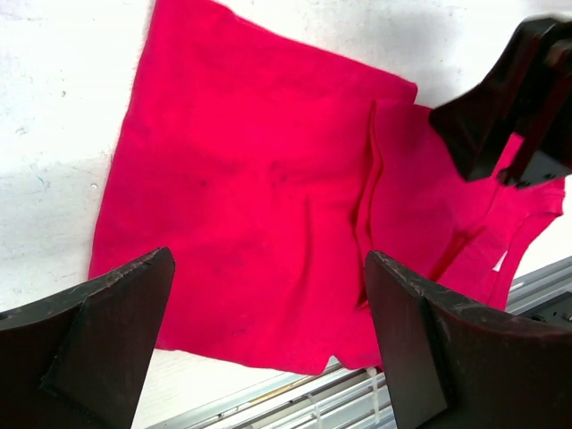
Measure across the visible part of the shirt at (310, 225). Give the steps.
Real size ≈ 25.5 cm
Edge pixels: (252, 366), (375, 69)
Apparent size = sqrt((375 - 252)^2 + (366 - 69)^2) = 321 px
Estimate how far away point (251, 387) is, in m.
0.299
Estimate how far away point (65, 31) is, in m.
0.196
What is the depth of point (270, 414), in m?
0.316
